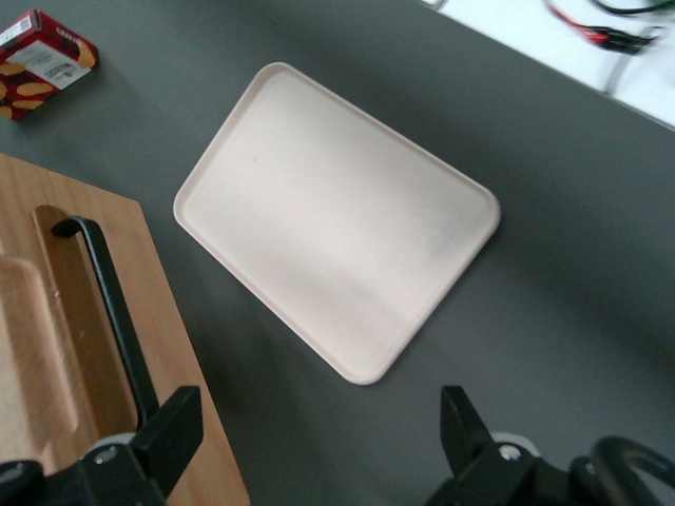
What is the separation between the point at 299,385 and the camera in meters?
0.507

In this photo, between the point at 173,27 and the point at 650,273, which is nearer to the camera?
the point at 650,273

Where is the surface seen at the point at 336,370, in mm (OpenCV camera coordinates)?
(-6, 142, 493)

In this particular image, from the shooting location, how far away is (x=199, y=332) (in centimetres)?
56.2

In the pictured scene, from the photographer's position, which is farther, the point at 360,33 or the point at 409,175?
the point at 360,33

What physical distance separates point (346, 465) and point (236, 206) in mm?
361

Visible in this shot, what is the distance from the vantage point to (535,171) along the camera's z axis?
1.464 feet

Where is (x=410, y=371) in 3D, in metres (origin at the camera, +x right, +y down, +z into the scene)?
(0.078, 0.135, 0.465)

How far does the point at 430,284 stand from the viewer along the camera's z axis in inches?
18.46

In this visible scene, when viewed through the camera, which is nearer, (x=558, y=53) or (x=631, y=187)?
(x=631, y=187)

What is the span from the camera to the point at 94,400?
24.8 cm

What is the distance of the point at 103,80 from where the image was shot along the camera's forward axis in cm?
67.3

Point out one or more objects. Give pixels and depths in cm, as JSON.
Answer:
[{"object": "tray", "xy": [338, 221], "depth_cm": 51.3}, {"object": "handle", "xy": [116, 308], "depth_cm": 27.8}]

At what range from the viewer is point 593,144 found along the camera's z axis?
43.1 cm

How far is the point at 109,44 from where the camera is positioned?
2.225 ft

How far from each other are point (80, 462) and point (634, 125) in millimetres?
523

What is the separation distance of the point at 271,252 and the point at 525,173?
32.2 cm

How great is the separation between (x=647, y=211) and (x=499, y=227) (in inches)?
5.58
